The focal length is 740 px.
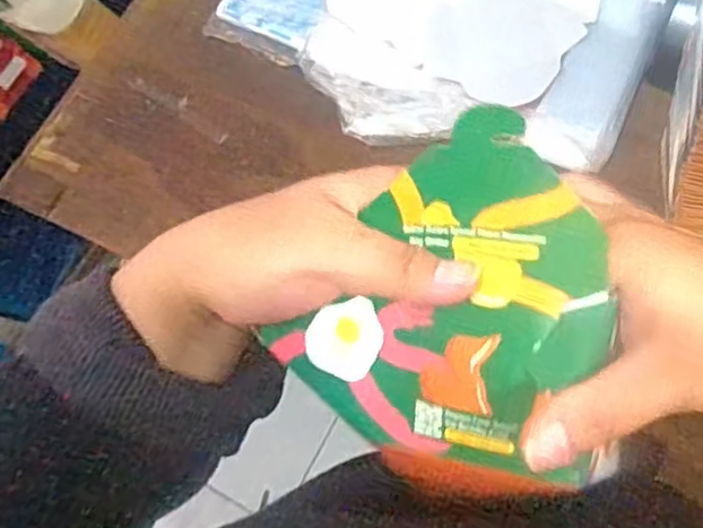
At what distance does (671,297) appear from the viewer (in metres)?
0.249

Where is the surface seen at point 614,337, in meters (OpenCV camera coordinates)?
(0.095, 0.027, 0.265)

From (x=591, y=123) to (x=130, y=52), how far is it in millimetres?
470

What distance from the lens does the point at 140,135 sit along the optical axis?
0.785 meters

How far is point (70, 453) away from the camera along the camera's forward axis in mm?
340

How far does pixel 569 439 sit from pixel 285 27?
587 millimetres

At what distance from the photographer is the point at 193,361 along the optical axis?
322mm

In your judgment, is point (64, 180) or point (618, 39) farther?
point (64, 180)

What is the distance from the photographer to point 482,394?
27.8 centimetres

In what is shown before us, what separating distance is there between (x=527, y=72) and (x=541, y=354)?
18.10 inches

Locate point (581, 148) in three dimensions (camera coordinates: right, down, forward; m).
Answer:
(0.205, -0.100, 0.636)

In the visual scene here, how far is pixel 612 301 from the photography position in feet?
0.863

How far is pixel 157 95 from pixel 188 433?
1.668 feet

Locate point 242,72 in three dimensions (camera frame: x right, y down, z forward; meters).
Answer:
(-0.103, -0.190, 0.754)

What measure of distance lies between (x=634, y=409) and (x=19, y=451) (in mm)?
228

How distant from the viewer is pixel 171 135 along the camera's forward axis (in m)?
0.777

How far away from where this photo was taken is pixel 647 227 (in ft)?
0.883

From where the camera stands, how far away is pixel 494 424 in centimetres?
27.8

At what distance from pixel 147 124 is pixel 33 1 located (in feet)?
2.650
